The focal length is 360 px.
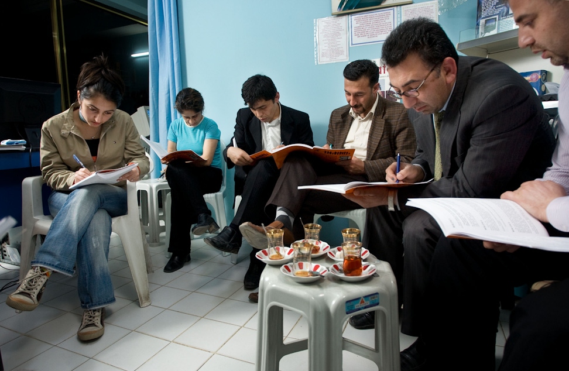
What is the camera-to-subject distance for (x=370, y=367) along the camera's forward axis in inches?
48.6

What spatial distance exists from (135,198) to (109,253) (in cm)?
103

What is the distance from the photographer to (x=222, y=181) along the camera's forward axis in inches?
97.5

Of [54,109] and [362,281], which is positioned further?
[54,109]

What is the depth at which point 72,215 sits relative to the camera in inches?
58.2

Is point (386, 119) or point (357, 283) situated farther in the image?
point (386, 119)

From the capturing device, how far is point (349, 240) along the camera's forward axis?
109 cm

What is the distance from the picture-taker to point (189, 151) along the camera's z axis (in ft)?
6.55

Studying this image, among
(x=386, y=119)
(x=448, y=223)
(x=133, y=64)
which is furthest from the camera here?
(x=133, y=64)

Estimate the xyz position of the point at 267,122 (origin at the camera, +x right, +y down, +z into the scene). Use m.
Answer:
(-0.10, -0.39, 2.23)

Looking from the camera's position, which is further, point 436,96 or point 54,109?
point 54,109

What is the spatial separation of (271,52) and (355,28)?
0.61m

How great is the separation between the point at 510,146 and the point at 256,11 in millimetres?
2081

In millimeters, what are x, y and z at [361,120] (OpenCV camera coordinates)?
(431, -362, 1997)

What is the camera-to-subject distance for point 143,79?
4.59 m

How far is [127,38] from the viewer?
4.59 m

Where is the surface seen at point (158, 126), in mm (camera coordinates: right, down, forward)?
(-1071, -500, 3031)

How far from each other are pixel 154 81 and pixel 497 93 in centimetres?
263

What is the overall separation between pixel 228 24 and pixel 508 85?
7.07ft

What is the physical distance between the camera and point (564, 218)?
0.76 meters

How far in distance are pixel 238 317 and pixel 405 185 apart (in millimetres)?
947

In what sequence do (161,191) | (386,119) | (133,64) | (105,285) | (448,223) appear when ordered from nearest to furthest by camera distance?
(448,223) < (105,285) < (386,119) < (161,191) < (133,64)

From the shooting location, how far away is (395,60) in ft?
3.93
